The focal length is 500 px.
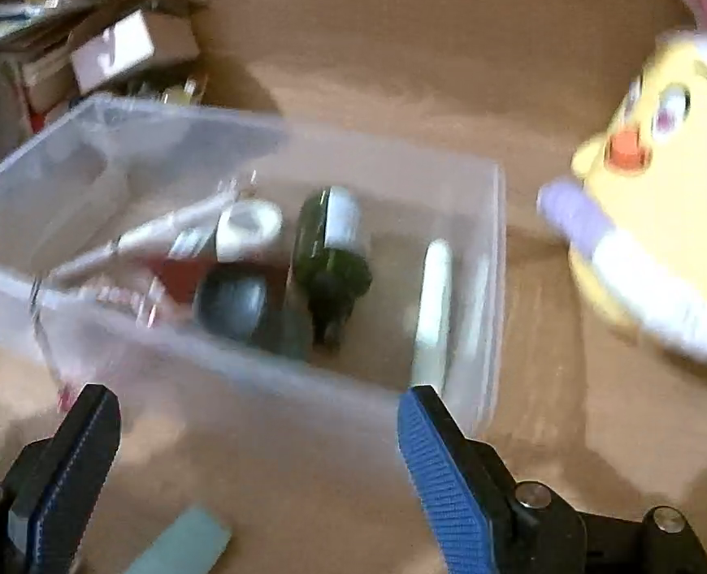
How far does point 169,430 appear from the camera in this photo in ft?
0.682

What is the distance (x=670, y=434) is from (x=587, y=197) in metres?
0.136

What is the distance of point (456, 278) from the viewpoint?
288 millimetres

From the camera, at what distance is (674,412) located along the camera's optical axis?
0.783 feet

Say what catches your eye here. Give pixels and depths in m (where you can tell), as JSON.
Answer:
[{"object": "dark green bottle", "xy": [334, 251], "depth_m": 0.239}, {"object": "soft yellow plush chick", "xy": [695, 187]}, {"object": "clear plastic box", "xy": [461, 381]}]

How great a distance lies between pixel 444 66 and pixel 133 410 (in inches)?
11.59

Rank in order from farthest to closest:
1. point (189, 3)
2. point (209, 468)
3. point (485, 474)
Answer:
point (189, 3)
point (209, 468)
point (485, 474)

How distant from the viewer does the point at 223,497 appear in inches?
7.50

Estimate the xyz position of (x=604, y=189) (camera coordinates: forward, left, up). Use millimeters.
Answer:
(239, -135, 49)

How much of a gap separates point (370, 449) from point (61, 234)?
228 mm

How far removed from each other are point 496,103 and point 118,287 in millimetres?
282

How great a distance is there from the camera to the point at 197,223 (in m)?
0.279

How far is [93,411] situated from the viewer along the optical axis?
9.1 cm

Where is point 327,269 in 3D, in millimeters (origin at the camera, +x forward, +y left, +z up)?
(238, 12, 8)

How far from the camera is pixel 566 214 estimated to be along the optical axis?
0.789 ft

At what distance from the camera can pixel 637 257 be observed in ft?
0.673

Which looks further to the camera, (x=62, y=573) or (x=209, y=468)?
(x=209, y=468)

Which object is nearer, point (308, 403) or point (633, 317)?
point (308, 403)
